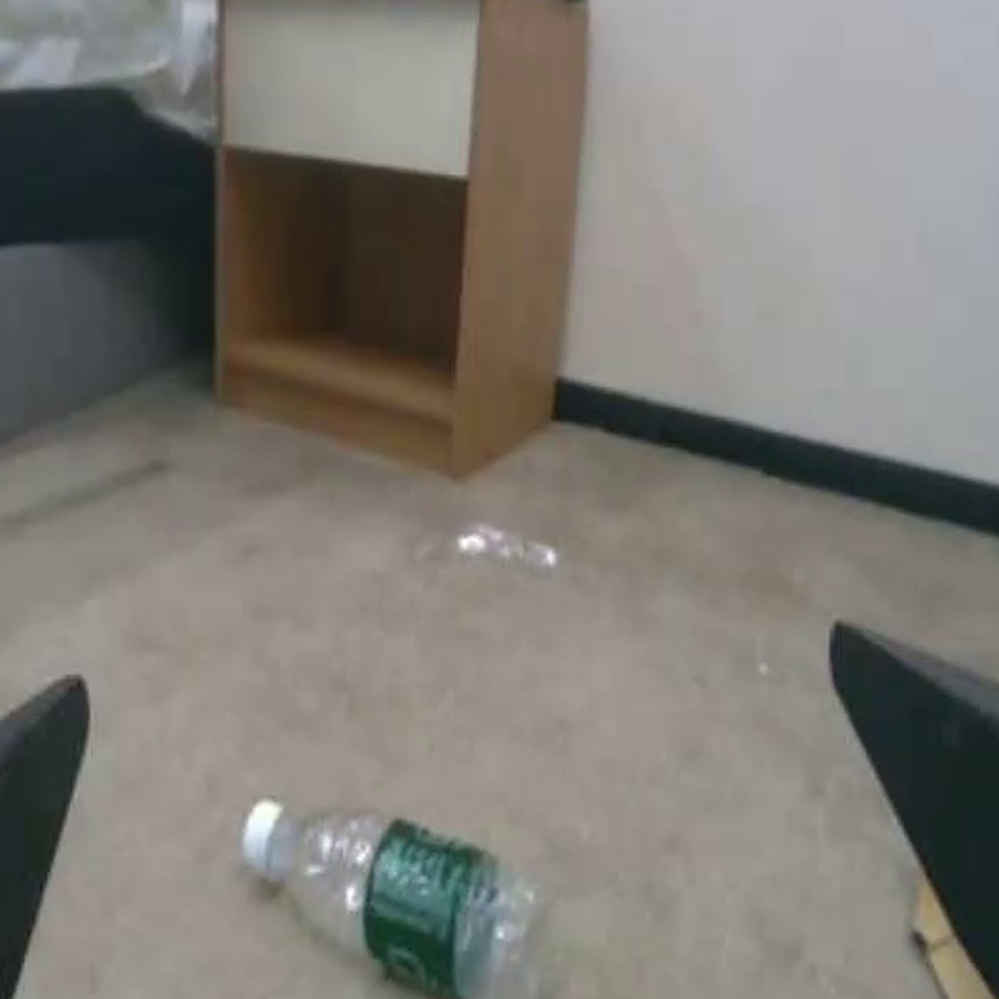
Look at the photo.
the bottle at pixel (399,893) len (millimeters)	173
